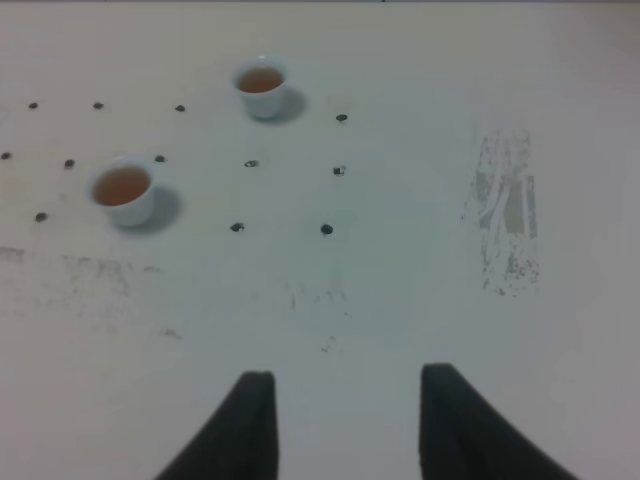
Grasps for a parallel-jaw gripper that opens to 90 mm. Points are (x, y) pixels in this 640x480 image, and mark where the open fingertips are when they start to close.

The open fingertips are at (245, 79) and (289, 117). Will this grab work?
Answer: Yes

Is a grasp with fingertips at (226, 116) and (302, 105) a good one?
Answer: Yes

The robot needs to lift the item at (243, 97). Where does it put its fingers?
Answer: [[223, 106], [302, 91]]

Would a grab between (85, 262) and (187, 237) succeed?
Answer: No

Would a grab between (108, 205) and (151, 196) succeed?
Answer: No

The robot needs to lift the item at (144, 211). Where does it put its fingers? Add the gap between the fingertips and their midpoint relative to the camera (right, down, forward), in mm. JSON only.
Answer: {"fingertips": [[84, 225], [175, 187]], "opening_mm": 76, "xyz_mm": [-152, -31, 490]}

